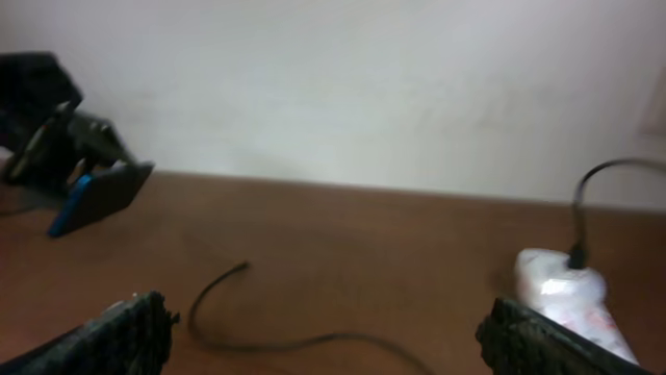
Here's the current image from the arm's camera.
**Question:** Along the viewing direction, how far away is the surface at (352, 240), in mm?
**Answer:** The range from the camera to the surface at (352, 240) is 511 mm.

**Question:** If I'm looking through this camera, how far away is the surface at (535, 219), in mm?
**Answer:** The estimated depth of the surface at (535, 219) from the camera is 547 mm.

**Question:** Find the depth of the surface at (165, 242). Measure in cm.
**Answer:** Seen from the camera, the surface at (165, 242) lies at a depth of 51.9 cm.

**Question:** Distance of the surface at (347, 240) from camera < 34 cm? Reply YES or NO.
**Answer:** NO

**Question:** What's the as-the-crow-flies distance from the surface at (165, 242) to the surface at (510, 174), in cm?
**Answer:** The Euclidean distance from the surface at (165, 242) to the surface at (510, 174) measures 58.4 cm.

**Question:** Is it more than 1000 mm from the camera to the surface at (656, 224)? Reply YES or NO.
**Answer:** NO

